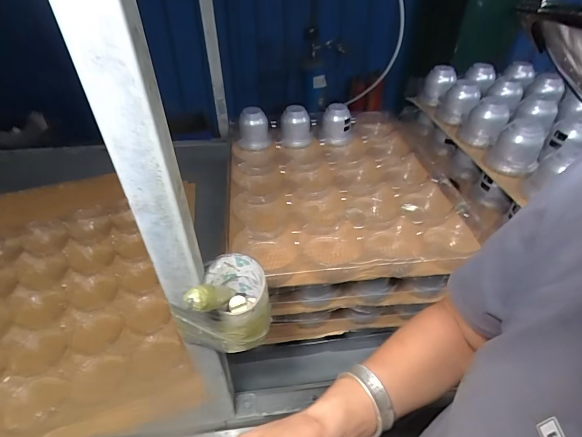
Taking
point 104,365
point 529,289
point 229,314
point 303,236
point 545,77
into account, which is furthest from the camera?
point 545,77

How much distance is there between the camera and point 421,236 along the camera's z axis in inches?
22.85

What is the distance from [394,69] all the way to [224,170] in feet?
4.80

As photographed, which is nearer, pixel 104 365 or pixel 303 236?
pixel 303 236

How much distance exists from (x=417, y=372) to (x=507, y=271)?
0.504 feet

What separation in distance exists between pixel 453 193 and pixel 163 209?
637 millimetres

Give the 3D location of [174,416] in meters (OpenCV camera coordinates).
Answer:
(-0.219, 0.370, 0.637)

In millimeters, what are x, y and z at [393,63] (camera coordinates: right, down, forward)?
(613, -926, 2045)

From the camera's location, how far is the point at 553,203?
255mm

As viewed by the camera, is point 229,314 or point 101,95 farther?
point 229,314

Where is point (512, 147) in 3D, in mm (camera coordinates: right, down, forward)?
(410, -131, 630)

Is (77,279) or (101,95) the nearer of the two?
(101,95)

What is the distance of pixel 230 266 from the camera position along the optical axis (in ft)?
1.47

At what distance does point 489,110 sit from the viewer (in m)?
0.69

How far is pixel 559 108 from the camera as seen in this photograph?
2.335 feet

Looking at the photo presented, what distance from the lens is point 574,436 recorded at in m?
0.19

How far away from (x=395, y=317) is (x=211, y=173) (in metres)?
0.86

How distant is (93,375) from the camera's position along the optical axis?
671 millimetres

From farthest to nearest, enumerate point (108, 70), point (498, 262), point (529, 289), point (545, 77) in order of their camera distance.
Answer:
1. point (545, 77)
2. point (498, 262)
3. point (529, 289)
4. point (108, 70)

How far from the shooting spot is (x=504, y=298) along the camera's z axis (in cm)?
30.1

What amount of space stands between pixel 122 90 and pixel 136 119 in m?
0.02

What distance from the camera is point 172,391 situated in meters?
0.65

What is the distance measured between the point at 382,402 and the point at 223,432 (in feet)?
1.43
